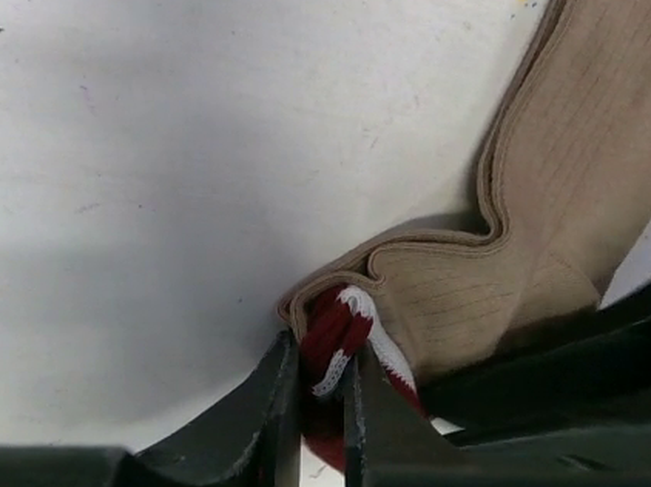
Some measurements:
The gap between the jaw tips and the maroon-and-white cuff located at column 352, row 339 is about 1.4 centimeters.
